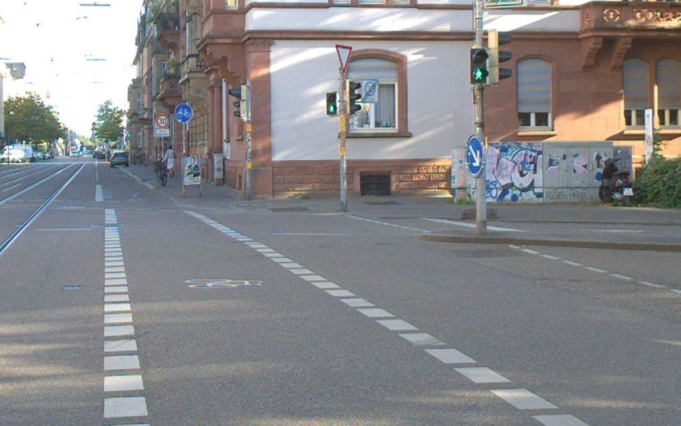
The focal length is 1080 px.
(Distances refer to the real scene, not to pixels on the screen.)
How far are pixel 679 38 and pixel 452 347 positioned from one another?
96.6 ft

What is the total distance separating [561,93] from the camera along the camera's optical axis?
34.7 m

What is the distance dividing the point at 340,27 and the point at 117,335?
2521 centimetres

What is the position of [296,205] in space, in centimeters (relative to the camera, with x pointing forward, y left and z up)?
(2996, 121, 20)

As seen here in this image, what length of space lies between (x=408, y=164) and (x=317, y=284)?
21860 mm

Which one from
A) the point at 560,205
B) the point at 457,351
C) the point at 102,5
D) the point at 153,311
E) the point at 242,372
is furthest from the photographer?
the point at 102,5

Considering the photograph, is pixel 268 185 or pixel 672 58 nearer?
pixel 268 185

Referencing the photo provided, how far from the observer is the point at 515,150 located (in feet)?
98.2

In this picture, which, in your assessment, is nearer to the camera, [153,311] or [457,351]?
[457,351]

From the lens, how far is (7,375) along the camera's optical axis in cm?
732

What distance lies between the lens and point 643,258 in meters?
15.1

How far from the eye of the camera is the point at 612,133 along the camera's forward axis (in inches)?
1382

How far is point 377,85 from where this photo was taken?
34211 millimetres

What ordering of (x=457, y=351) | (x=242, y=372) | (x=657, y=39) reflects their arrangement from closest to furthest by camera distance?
(x=242, y=372), (x=457, y=351), (x=657, y=39)

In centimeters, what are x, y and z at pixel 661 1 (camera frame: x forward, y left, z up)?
(3413, -1000, 630)

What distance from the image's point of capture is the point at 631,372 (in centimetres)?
763

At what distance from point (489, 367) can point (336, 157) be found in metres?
25.9

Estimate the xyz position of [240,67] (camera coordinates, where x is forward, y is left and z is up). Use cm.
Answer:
(3416, 317, 439)

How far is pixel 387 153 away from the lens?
33.7 meters

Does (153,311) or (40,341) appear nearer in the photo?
(40,341)

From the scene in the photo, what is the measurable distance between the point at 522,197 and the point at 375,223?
8.01 meters

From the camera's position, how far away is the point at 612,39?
114ft

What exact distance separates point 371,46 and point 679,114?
10.5m
